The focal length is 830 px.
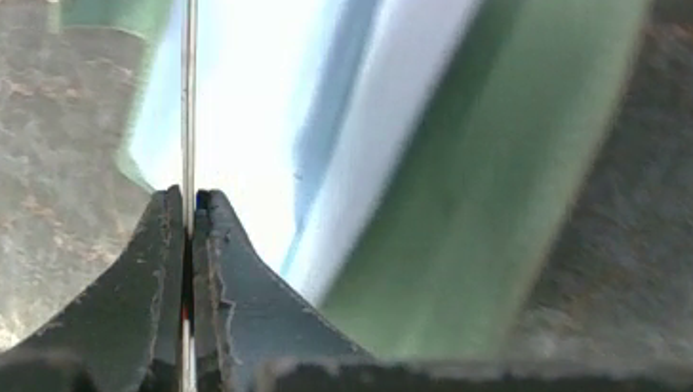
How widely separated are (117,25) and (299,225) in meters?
0.110

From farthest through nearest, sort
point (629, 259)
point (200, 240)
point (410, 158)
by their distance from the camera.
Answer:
point (410, 158) > point (629, 259) > point (200, 240)

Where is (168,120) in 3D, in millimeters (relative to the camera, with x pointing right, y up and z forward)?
(-52, 22, 236)

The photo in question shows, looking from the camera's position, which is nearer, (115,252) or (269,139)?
(269,139)

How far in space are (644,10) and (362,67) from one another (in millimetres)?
60

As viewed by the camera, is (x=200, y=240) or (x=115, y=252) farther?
(x=115, y=252)

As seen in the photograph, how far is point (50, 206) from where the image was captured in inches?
11.65

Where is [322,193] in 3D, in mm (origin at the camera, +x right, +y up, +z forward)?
(-6, 1, 200)

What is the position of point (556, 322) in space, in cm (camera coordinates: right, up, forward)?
(4.0, -2.4, 17.6)

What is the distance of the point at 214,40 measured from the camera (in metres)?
0.219

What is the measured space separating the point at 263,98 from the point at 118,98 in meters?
0.080

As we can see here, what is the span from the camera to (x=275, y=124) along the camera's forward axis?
8.09 inches

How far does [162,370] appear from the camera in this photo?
0.071 metres

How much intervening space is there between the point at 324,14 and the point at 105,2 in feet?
0.360

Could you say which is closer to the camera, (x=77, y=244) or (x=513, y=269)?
(x=513, y=269)

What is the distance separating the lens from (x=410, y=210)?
192mm

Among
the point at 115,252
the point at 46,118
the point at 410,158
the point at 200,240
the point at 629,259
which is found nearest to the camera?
the point at 200,240

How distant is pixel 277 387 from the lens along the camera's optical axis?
0.035 m

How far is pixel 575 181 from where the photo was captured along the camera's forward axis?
0.172 metres

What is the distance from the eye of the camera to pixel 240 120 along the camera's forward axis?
21.3 centimetres

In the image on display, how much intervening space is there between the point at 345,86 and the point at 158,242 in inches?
3.71

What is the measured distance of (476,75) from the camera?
7.12 inches
